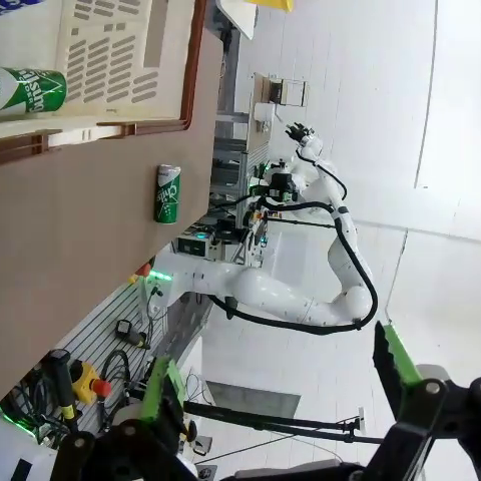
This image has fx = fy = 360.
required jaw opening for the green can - 5.6 cm
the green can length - 13.2 cm
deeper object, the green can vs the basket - The green can
